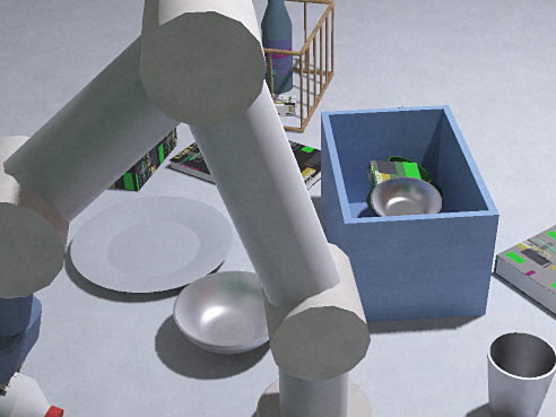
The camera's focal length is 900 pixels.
Looking at the bottle near (277, 36) and the bowl near (223, 312), what sits nearer the lens is the bowl.
The cup near (513, 392) is at a depth of 1.0 m.
Point (517, 260) has a depth from the camera of 1.3 m.
Between point (422, 261) and point (418, 138), the one that comes first in depth is point (422, 261).
Of the pair point (129, 368) and point (146, 171), the one farther out is point (146, 171).
